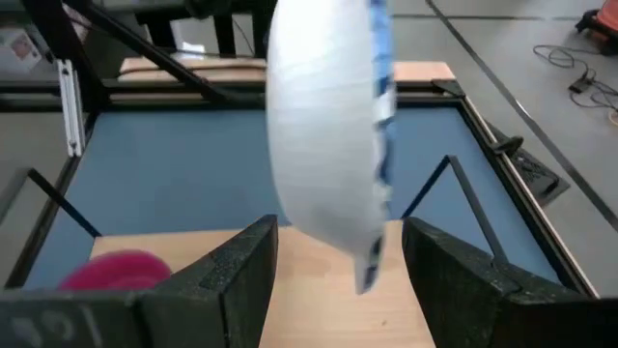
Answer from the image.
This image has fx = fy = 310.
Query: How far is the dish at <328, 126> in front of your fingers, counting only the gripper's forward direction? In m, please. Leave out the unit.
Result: 0.008
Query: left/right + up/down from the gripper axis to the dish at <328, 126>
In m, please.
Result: 0.005 to the left, then 0.034 up
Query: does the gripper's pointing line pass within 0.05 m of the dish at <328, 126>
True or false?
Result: true
